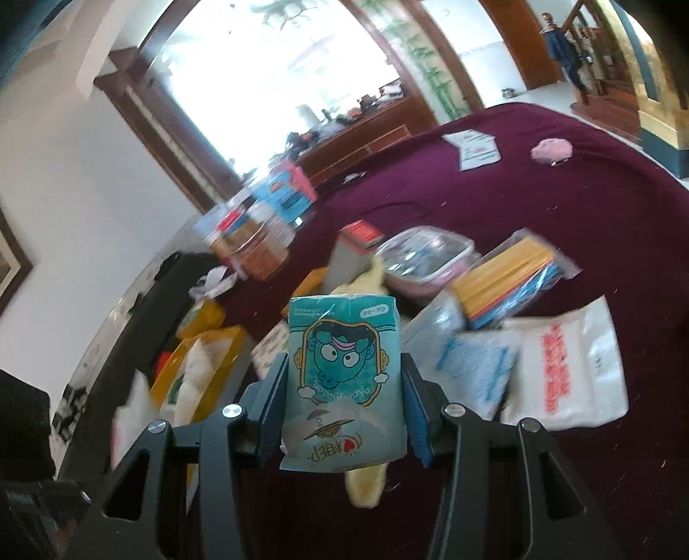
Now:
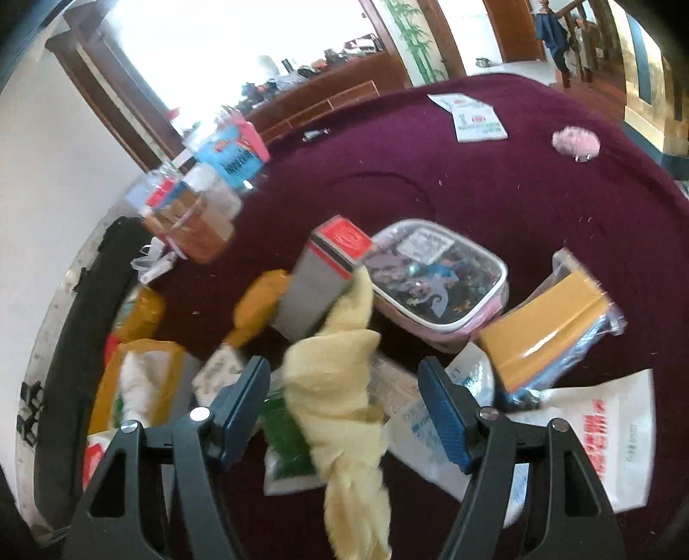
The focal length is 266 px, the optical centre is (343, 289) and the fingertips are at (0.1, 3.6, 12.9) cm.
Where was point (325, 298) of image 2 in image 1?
[350, 271]
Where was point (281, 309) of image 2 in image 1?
[323, 285]
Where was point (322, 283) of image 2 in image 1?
[347, 260]
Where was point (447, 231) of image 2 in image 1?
[438, 230]
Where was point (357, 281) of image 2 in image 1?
[372, 263]
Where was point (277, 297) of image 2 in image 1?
[320, 280]
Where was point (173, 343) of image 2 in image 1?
[237, 326]
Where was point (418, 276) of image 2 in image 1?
[412, 257]
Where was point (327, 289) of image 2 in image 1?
[351, 265]
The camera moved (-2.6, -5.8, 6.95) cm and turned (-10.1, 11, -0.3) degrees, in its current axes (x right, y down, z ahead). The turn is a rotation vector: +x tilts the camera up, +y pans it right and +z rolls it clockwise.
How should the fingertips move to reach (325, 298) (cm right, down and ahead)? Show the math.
Same point in image 1: (350, 271)
Lens distortion: small
With the camera's turn undone = (350, 271) rotated by (10.1, -11, 0.3) degrees = (298, 222)
Shift in y = 222 - 298 = -76 px
Pixels from centre = 222 - 289 = -67 px
Depth = (focal length × move down - pixels from centre × move ahead) / shift = (266 × (-5.8) - (-67) × 6.95) / (-76) = (-1542.8 - (-465.65)) / (-76) = -1077.15 / (-76) = 14.2 cm
Right of the camera = (x - centre x) × depth / focal length = (325 - 343) × 14.2 / 266 = -1.0 cm
Down from the camera = (y - centre y) × depth / focal length = (298 - 289) × 14.2 / 266 = 0.5 cm
Offset = (right, down, depth) - fingertips = (-1.0, 0.5, 14.2) - (0.1, 3.6, 12.9) = (-1.1, -3.1, 1.3) cm
Between the fingers? no
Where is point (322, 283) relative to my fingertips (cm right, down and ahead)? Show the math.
Same point in image 1: (347, 260)
Lens distortion: small
With the camera's turn undone = (347, 260) rotated by (10.1, -11, 0.3) degrees = (295, 210)
Shift in y = 210 - 283 = -73 px
Pixels from centre = 210 - 289 = -79 px
Depth = (focal length × move down - pixels from centre × move ahead) / shift = (266 × (-5.8) - (-79) × 6.95) / (-73) = (-1542.8 - (-549.05)) / (-73) = -993.75 / (-73) = 13.6 cm
Right of the camera = (x - centre x) × depth / focal length = (322 - 343) × 13.6 / 266 = -1.1 cm
Down from the camera = (y - centre y) × depth / focal length = (283 - 289) × 13.6 / 266 = -0.3 cm
Offset = (right, down, depth) - fingertips = (-1.1, -0.3, 13.6) - (0.1, 3.6, 12.9) = (-1.2, -3.9, 0.7) cm
Between the fingers? no
